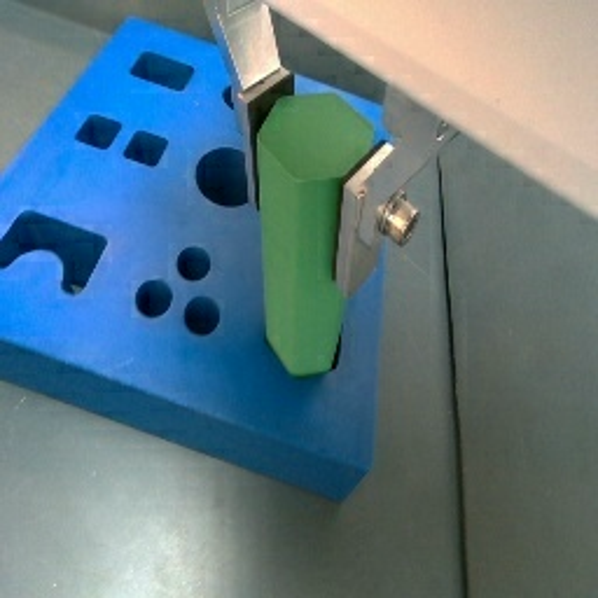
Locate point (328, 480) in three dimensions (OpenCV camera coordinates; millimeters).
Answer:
(19, 70, 188)

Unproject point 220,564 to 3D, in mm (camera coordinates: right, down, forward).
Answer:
(-37, 103, 186)

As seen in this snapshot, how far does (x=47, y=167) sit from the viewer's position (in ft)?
0.707

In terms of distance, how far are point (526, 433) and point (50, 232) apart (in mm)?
286

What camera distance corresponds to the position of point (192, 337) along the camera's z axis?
18.2 cm

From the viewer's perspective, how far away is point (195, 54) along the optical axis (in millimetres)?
286

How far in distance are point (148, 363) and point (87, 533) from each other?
0.075 m

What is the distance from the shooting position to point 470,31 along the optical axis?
6.1 cm

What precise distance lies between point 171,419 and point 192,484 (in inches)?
1.47

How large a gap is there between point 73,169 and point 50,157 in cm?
1.6

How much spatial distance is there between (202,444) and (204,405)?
0.038 m

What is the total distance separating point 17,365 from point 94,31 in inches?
11.72

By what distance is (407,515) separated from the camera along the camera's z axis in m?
0.212

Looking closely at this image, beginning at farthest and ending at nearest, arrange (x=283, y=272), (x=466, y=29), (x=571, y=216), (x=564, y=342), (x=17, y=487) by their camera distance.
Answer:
(x=571, y=216), (x=564, y=342), (x=17, y=487), (x=283, y=272), (x=466, y=29)

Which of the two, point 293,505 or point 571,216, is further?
point 571,216

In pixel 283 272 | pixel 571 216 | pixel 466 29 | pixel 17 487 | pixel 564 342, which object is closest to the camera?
pixel 466 29

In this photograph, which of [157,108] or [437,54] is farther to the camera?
[157,108]

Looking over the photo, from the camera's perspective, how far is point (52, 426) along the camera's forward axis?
0.660ft

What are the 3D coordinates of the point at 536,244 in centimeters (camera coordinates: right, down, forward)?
(17.0, -2.9, 25.1)

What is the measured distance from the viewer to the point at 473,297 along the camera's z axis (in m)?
0.268

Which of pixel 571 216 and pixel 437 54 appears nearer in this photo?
pixel 437 54

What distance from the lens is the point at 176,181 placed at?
0.742ft

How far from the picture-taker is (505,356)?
234mm
